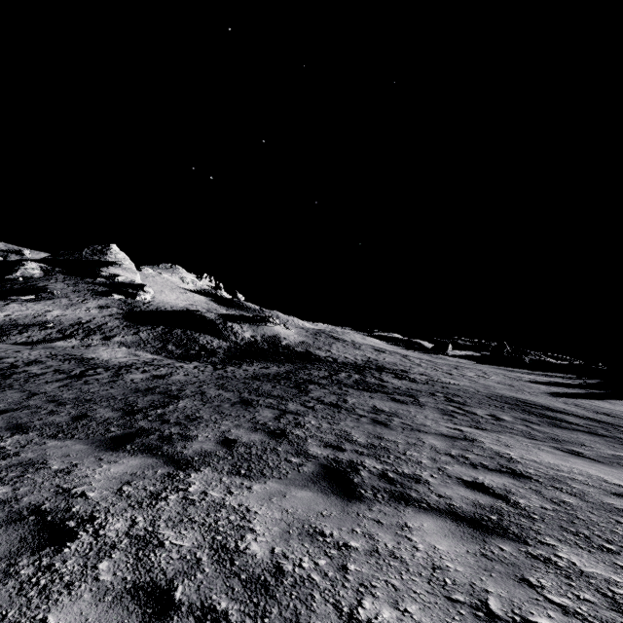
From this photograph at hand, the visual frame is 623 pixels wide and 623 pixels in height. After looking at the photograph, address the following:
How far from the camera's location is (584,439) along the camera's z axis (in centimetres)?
860

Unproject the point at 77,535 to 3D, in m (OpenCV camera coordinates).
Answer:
(-1.97, 1.88, 2.62)

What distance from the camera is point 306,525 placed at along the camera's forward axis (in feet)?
10.0

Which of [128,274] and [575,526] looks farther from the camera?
[128,274]

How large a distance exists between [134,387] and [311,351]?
23281mm

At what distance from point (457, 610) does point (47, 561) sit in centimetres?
287

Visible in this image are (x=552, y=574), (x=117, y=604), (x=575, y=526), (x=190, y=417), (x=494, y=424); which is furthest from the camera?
(x=494, y=424)

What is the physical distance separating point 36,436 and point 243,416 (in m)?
4.05

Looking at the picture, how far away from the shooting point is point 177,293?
7144 cm

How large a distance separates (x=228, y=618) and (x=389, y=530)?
1.79m

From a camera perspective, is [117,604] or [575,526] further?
[575,526]

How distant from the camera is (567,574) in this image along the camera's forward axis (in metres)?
2.49

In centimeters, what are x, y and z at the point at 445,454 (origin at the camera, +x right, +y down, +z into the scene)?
(250, 266, 581)

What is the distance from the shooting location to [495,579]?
2.35 meters

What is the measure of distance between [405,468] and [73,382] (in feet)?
40.9

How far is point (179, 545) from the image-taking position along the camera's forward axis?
101 inches

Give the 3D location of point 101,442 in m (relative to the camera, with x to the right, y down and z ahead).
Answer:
(-3.85, 2.40, 5.71)

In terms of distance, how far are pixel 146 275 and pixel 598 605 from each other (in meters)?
87.5

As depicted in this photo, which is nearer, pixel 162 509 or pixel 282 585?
pixel 282 585

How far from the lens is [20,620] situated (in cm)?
173

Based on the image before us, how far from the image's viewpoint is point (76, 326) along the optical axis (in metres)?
31.7

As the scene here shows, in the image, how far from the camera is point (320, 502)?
3623 mm

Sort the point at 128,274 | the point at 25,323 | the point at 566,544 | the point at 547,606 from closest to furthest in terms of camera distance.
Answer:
the point at 547,606 → the point at 566,544 → the point at 25,323 → the point at 128,274
